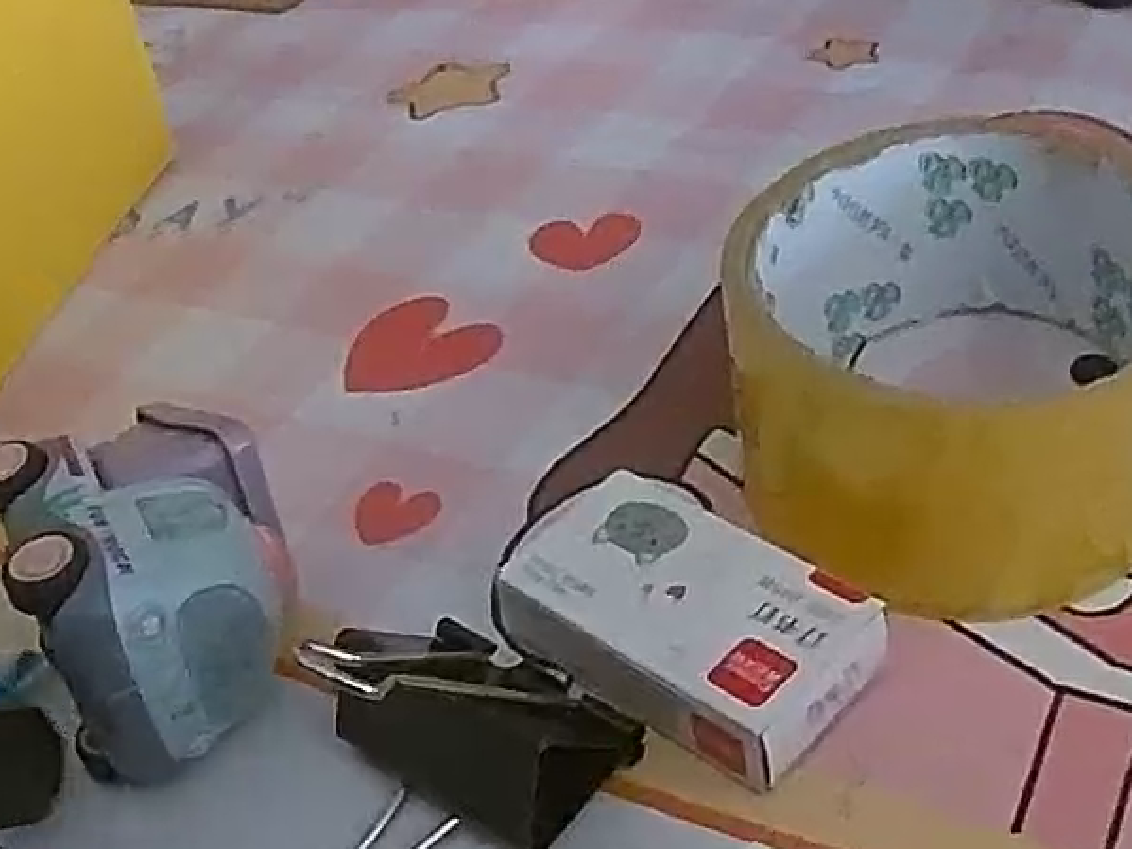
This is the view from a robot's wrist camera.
To help someone find the tape roll at pixel (972, 318), should I tell them to look left of the binder clip at pixel (499, 745) in the image? Answer in JSON. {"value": "no"}
To carry the tape roll at pixel (972, 318) over to the binder clip at pixel (499, 745), should the arm head toward the left side of the frame? Answer in JSON. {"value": "yes"}
